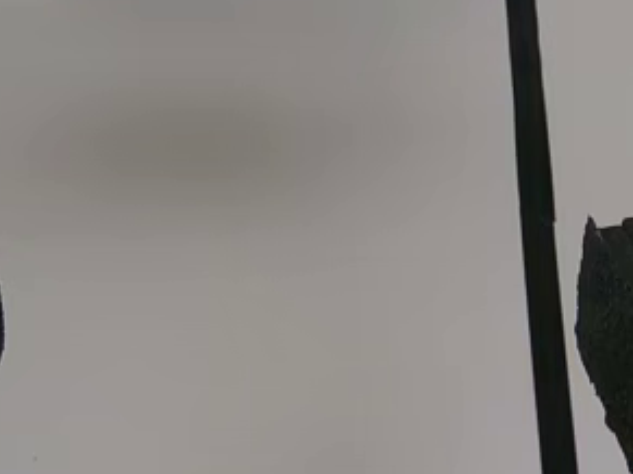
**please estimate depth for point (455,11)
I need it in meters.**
0.521 meters.

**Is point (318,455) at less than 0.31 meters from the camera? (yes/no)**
No.

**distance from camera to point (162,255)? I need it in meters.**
0.466 meters.

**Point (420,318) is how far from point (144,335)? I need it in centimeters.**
14.4 centimeters.

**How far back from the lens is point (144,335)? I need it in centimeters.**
45.0 centimeters.

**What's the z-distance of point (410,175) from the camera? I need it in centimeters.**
48.1 centimeters.

